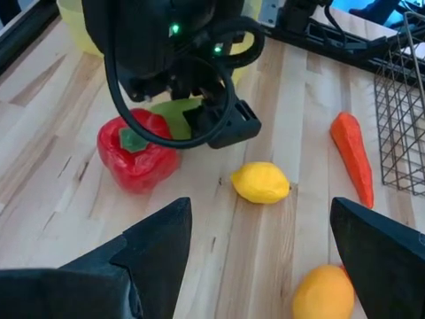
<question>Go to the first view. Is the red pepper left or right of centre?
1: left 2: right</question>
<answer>1</answer>
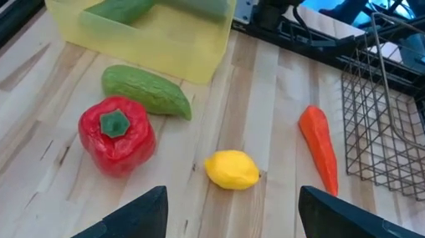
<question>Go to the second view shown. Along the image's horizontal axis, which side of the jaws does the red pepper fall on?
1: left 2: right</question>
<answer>1</answer>
